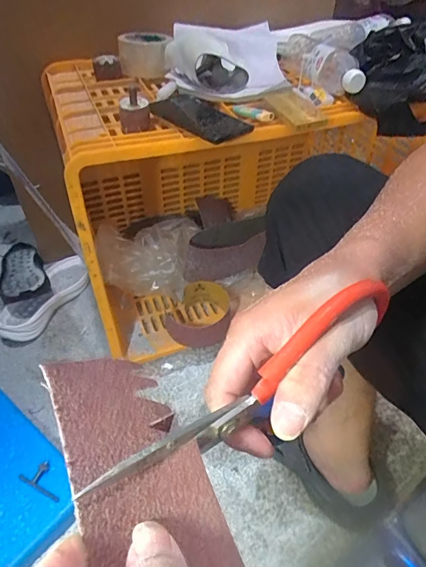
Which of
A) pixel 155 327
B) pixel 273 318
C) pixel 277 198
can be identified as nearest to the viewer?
pixel 273 318

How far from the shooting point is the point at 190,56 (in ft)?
2.181

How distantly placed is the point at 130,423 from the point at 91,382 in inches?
1.27

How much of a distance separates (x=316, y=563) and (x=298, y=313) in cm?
55.0

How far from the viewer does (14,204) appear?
129.3cm

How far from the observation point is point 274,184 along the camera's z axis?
1163 mm

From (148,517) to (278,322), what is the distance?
11.3 cm

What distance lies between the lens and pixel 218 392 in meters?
0.217

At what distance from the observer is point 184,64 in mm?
670

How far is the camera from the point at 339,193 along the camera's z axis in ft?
1.367

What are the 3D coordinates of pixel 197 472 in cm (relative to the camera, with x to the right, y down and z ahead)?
(-0.7, 8.3, 17.9)

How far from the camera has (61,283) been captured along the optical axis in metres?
0.985

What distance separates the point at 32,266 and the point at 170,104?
0.561 m

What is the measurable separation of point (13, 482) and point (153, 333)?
0.373 meters

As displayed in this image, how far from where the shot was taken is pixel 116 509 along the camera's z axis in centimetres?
16.1

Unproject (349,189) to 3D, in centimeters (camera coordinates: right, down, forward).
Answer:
(13.7, -9.5, 41.3)

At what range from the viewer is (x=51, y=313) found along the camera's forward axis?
37.64 inches

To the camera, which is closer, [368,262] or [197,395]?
[368,262]

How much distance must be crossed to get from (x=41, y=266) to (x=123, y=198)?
25.8cm

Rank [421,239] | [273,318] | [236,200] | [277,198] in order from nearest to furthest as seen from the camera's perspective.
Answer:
[273,318], [421,239], [277,198], [236,200]

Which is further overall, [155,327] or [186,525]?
[155,327]

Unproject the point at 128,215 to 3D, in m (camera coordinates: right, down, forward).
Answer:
(-0.220, -0.176, 1.063)

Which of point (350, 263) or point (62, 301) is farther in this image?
point (62, 301)
